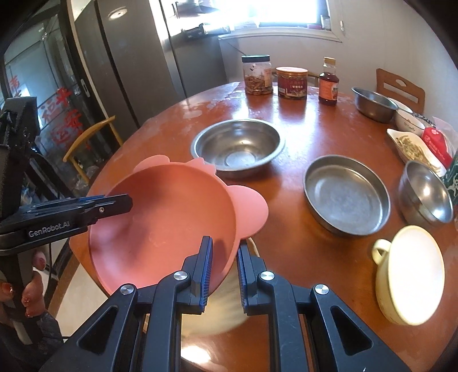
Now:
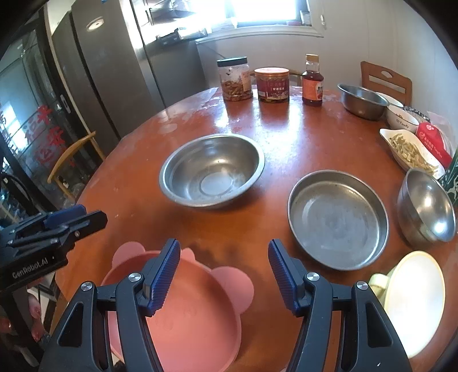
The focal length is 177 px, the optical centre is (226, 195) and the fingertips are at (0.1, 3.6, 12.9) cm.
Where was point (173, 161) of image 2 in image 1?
[203, 136]
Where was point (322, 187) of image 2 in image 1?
[332, 170]
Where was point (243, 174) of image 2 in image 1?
[264, 154]
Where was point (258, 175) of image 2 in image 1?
[278, 153]
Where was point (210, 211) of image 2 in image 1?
[234, 180]
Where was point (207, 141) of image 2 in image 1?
[235, 124]
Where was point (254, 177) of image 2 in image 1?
[274, 154]
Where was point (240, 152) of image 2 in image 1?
[262, 135]
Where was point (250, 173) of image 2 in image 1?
[271, 152]
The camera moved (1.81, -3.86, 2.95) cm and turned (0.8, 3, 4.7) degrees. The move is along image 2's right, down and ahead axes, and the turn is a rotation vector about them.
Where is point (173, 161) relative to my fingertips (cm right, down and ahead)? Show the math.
Match in image 1: (203, 136)
Lens distortion: small
Without the rotation = (203, 136) rotated by (-0.8, -3, -4.7) degrees = (189, 141)
Parallax in y = 141 − 161 = -20 px
Pixels from centre = 141 − 195 = -54 px
Depth = (focal length × move down − pixels from centre × move ahead) ÷ parallax = (177 × (-3.86) − (-54) × 2.95) ÷ (-20) = (-683.22 − (-159.3)) ÷ (-20) = -523.92 ÷ (-20) = 26.2 cm
Right of the camera ≈ -8.2 cm
Down from the camera ≈ -5.3 cm
Offset = (right, down, depth) − fingertips = (-8.2, -5.3, 26.2) − (0.1, 3.6, 12.9) = (-8.3, -8.9, 13.3) cm
Between the fingers? no
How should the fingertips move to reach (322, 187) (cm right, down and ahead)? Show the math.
Match in image 1: (332, 170)
Lens distortion: too large to triangulate
Depth ≈ 21.8 cm
Right of the camera ≈ 13.3 cm
Down from the camera ≈ -1.1 cm
Offset = (right, down, depth) − fingertips = (13.3, -1.1, 21.8) − (0.1, 3.6, 12.9) = (13.2, -4.7, 8.9) cm
Between the fingers? no
